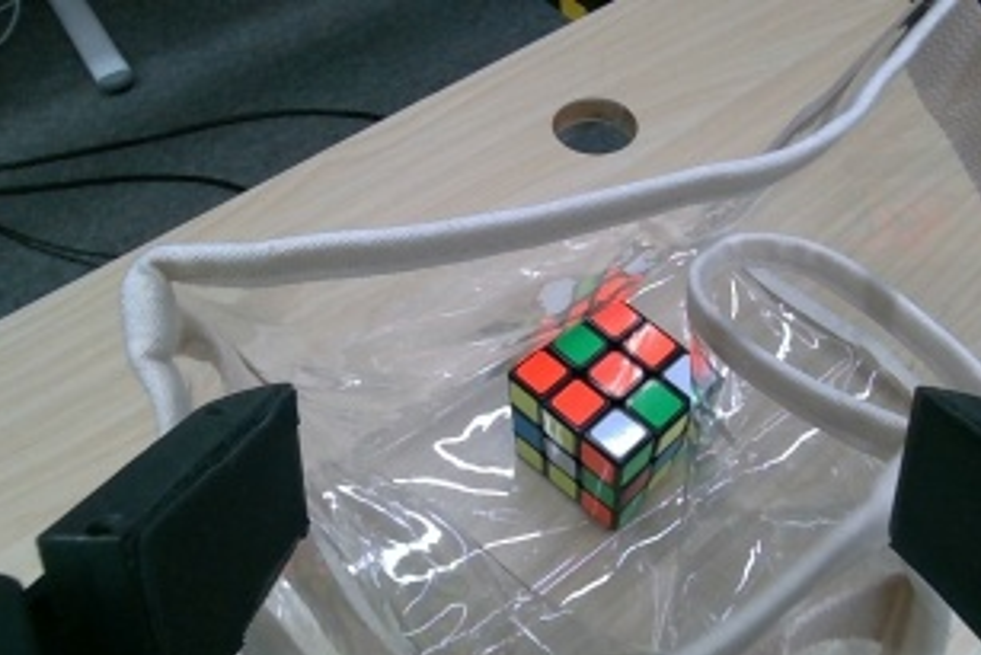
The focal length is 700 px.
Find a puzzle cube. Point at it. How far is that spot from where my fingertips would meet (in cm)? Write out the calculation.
Where the fingertips would meet: at (596, 429), depth ≈ 11.4 cm
Puzzle cube: at (599, 388), depth ≈ 25.2 cm
Ahead = object depth - fingertip depth = 25.2 - 11.4 = 13.8 cm
Right of the fingertips ≈ 1.3 cm
Down from the fingertips ≈ -0.6 cm
Distance = sqrt(ahead^2 + right^2 + down^2) = sqrt(13.8^2 + 1.3^2 + (-0.6)^2) = 13.9 cm
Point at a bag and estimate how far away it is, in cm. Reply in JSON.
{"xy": [484, 631], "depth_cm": 26.2}
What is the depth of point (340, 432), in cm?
30.6
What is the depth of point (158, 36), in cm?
150.7
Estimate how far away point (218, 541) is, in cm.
7.1
